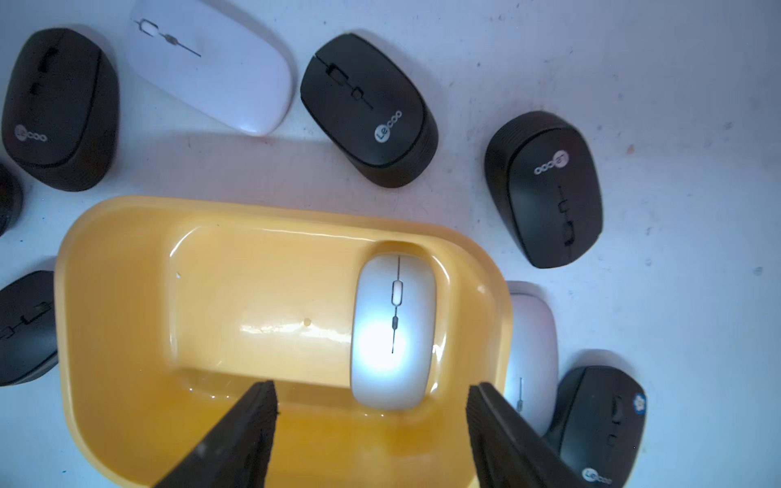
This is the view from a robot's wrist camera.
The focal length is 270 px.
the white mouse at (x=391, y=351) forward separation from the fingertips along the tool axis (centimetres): 7
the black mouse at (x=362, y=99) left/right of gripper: left
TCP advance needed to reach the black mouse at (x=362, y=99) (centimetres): 12
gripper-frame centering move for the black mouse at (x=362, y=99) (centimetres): 1 to the left, 9 up
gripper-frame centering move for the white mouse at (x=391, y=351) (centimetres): 1 to the right, 6 down
